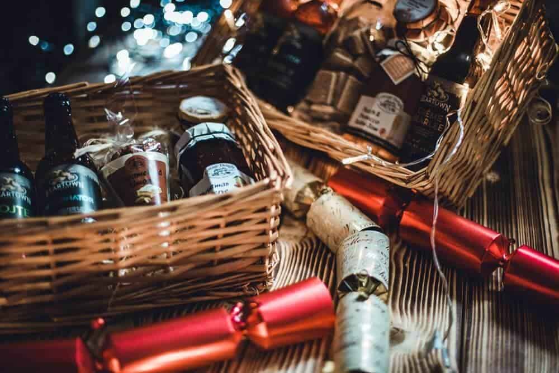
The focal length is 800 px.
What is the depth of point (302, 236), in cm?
106.1
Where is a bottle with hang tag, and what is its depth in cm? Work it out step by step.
Position in the image: (387, 104)
Endpoints: (373, 152), (401, 42)
Size in the image = √((401 - 373)² + (152 - 42)²) = 114 px
Real size ≈ 15.1 cm
Distance = focal length · real size / size in the image = 800 · 15.1 / 114 = 106.0 cm
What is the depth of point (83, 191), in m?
0.892
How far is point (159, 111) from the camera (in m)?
1.093
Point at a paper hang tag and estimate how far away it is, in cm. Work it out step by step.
Position in the image: (398, 67)
Endpoints: (380, 63), (414, 71)
Size in the image = √((414 - 380)² + (71 - 63)²) = 35 px
Real size ≈ 4.6 cm
Distance = focal length · real size / size in the image = 800 · 4.6 / 35 = 105.1 cm
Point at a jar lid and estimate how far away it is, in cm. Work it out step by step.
Position in the image: (202, 109)
Endpoints: (179, 109), (228, 110)
Size in the image = √((228 - 179)² + (110 - 109)²) = 49 px
Real size ≈ 6.3 cm
Distance = focal length · real size / size in the image = 800 · 6.3 / 49 = 102.9 cm
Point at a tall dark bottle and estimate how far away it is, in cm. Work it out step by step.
Position in the image: (64, 167)
Endpoints: (53, 93), (72, 214)
Size in the image = √((72 - 53)² + (214 - 93)²) = 122 px
Real size ≈ 13.8 cm
Distance = focal length · real size / size in the image = 800 · 13.8 / 122 = 90.5 cm
